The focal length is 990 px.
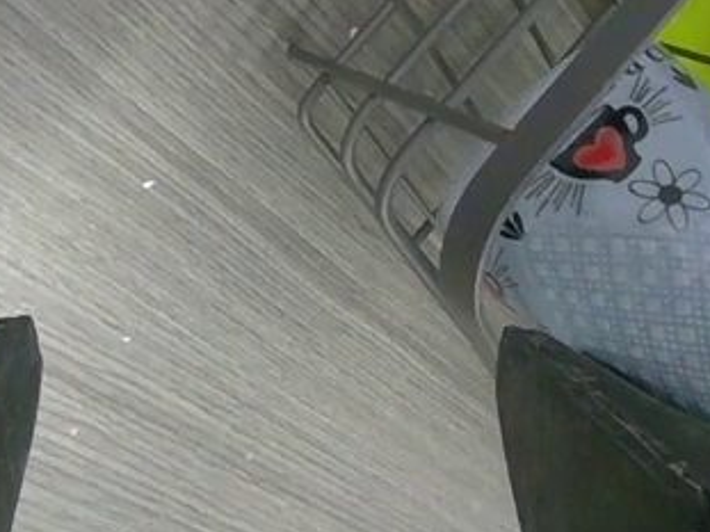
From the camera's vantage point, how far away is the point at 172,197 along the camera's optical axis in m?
0.265

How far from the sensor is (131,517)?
30.1 centimetres

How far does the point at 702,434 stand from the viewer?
3.98 inches

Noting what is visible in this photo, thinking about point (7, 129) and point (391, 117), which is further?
point (391, 117)

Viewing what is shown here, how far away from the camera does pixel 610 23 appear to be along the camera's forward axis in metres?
0.180

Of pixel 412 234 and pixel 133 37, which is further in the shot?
pixel 412 234

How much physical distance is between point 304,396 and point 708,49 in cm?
16.4

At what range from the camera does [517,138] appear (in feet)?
0.573

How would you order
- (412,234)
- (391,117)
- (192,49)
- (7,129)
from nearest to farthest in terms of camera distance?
1. (7,129)
2. (192,49)
3. (391,117)
4. (412,234)

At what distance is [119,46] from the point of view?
239 mm

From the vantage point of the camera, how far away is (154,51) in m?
0.245

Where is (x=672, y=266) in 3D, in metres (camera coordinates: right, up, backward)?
(0.063, 0.000, -0.204)

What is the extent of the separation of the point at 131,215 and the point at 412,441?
15.2 cm

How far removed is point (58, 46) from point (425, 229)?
140 millimetres

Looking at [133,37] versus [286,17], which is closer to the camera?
[133,37]

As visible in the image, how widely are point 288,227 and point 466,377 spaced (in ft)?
0.361

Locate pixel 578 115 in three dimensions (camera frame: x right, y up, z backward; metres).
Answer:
(0.039, 0.026, -0.174)

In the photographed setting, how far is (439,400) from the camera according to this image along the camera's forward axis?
36.5cm

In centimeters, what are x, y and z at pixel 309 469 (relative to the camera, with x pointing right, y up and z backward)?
(-1.6, -6.9, -33.9)

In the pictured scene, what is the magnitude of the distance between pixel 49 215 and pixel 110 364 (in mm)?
50

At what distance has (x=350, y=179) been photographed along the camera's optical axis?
29.9cm

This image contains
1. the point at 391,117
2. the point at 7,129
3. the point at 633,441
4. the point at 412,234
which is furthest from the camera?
the point at 412,234

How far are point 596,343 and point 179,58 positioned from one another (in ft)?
0.408
